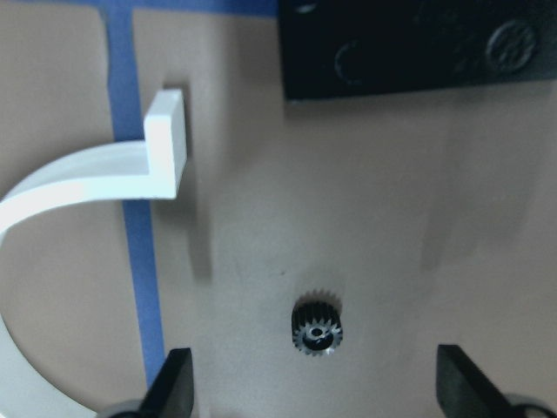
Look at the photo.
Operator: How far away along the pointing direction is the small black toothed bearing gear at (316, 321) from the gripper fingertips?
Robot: 10 millimeters
